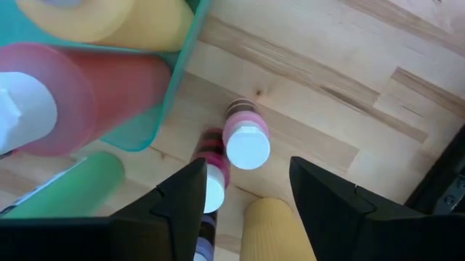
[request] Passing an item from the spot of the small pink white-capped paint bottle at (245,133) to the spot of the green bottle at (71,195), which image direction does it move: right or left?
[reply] left
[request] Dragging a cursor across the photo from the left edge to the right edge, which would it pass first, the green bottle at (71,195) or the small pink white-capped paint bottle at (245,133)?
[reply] the green bottle
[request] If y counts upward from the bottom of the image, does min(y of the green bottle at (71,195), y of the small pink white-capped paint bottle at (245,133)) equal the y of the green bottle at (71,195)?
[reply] yes
